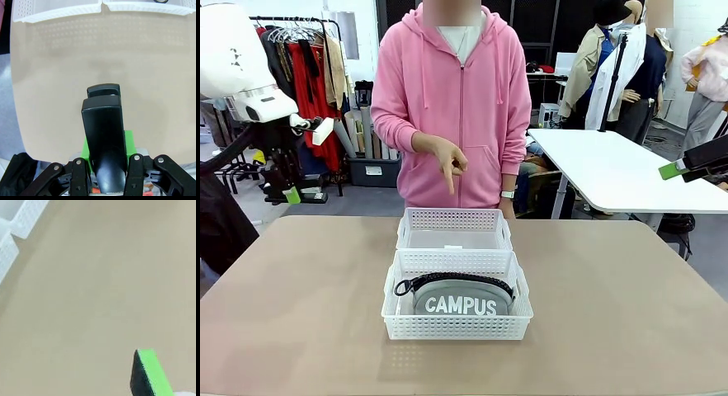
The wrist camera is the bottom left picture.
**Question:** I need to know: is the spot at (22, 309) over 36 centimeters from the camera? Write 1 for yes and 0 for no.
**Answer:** 1

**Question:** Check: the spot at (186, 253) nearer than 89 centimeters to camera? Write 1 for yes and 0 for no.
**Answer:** 1

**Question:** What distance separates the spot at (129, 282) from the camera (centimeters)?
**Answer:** 51.4 centimeters

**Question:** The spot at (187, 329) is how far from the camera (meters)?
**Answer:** 0.483 meters

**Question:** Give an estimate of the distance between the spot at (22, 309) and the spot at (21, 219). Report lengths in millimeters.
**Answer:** 135 millimeters

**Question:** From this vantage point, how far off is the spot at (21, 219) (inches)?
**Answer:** 20.1 inches

